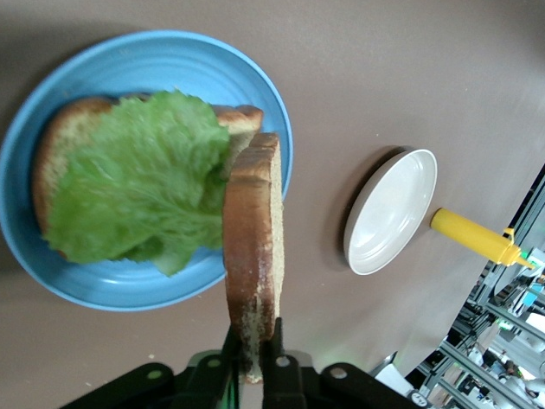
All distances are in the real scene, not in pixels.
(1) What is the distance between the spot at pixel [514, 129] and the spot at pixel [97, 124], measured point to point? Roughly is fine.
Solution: ~87 cm
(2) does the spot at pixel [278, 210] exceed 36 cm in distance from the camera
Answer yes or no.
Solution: No.
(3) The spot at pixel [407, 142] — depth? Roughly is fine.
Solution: Approximately 46 cm.
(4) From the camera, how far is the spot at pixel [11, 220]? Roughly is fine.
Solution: It's roughly 18 cm from the lens.
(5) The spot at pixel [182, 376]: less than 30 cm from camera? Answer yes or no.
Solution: Yes.
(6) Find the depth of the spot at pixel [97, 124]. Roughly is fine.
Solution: 18 cm, roughly.
